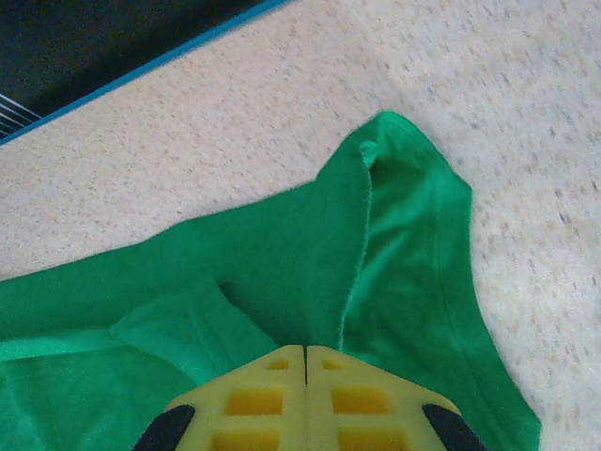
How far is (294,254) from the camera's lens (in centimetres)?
26.6

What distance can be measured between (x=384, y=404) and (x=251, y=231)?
0.233 meters

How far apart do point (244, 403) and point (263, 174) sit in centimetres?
24.7

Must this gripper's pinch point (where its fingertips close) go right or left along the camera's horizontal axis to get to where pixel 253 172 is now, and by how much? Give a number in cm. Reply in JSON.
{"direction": "left", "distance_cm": 4.3}

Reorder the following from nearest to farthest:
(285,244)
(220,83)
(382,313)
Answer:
(382,313) → (285,244) → (220,83)

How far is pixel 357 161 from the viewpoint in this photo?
0.825 ft

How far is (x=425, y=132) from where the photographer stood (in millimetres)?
256

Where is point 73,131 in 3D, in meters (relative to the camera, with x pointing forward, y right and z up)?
(0.444, -0.278, 0.120)

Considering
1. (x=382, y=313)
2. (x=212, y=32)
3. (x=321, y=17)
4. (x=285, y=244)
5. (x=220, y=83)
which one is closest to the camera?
(x=382, y=313)

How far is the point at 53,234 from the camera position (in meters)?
0.403

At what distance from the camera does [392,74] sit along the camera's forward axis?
0.919 ft

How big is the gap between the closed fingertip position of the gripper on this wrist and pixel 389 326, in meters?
0.147

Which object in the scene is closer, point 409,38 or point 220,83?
point 409,38

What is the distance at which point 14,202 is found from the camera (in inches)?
17.91

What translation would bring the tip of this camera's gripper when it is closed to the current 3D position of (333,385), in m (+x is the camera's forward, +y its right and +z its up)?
(-0.022, 0.005, 0.004)

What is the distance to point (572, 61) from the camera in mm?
229

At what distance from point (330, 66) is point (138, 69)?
0.255m

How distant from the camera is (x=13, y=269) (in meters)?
0.417

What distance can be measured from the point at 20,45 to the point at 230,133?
0.925 feet

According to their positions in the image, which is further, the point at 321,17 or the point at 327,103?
the point at 321,17

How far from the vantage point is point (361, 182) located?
24.2 cm

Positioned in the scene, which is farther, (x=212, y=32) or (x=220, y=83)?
(x=212, y=32)

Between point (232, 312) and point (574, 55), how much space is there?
11.16 inches

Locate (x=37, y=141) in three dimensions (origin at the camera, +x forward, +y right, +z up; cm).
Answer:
(47.3, -34.4, 11.4)

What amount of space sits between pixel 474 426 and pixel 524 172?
0.149m

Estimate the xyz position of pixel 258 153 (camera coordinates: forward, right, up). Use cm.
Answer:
(31.3, -3.7, 6.4)

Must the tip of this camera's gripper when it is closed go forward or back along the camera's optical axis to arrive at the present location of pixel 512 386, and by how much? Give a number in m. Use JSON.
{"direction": "forward", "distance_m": 0.101}
